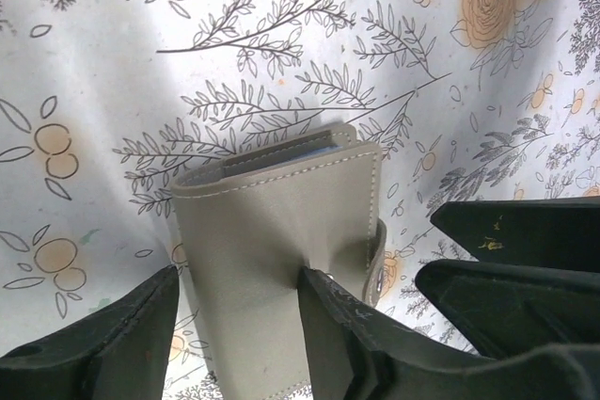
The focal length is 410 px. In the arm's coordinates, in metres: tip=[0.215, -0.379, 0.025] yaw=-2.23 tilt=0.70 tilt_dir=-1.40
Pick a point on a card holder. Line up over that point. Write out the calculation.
Card holder: at (276, 206)
Where the gripper would land: (240, 278)
Error right in the picture ≈ 0.008 m
Error up in the picture ≈ 0.029 m
Picture right, in the arm's axes = (cos(yaw), sin(yaw)) = (cos(-2.23), sin(-2.23)) = (-0.612, -0.790)
Picture up, in the arm's axes = (-sin(yaw), cos(yaw)) = (0.790, -0.612)
Move = error right × picture right + error up × picture up = 0.008 × (-0.612, -0.790) + 0.029 × (0.790, -0.612) = (0.018, -0.024) m
Target = tip + move = (0.215, -0.379) + (0.018, -0.024) = (0.233, -0.403) m
Length of the move = √(0.018² + (-0.024)²) = 0.030 m
Lined up already (within 0.02 m)? 0.030 ≥ 0.02, so no
